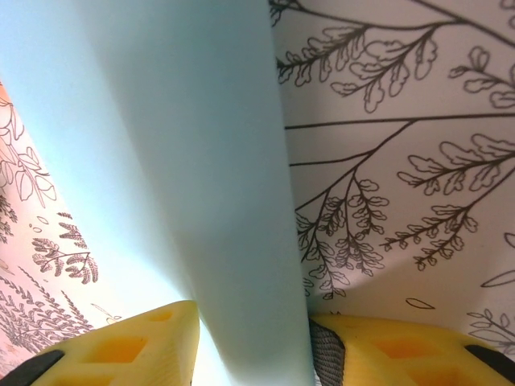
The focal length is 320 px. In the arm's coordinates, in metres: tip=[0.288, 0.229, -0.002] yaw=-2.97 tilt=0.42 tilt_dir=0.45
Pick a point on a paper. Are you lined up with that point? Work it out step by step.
Paper: pixel (201, 161)
Spot straight below the gripper: (263, 312)
Gap right in the picture ≈ -0.012 m
Gap up in the picture ≈ 0.050 m
Picture right, in the arm's axes = (cos(yaw), sin(yaw)) = (cos(-2.97), sin(-2.97)) = (-0.985, -0.171)
Picture up, in the arm's axes = (-sin(yaw), cos(yaw)) = (0.171, -0.985)
Move = gap right × picture right + gap up × picture up = -0.012 × (-0.985, -0.171) + 0.050 × (0.171, -0.985) = (0.020, -0.047) m
Goal = tip + move = (0.288, 0.229) + (0.020, -0.047) = (0.308, 0.182) m
Length of the move = √(0.020² + (-0.047)²) = 0.051 m
Lined up (within 0.02 m)? 0.051 ≥ 0.02, so no
